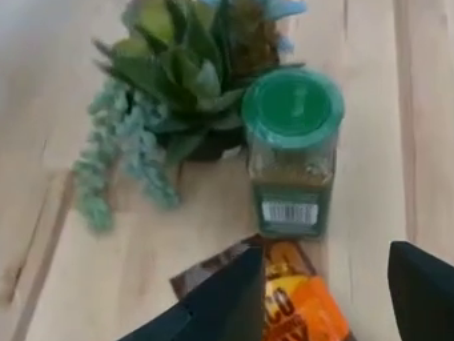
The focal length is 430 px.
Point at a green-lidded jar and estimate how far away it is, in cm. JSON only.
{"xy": [292, 100], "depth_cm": 18.8}
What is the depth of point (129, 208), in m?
0.285
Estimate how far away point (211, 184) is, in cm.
29.2
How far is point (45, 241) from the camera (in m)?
0.275
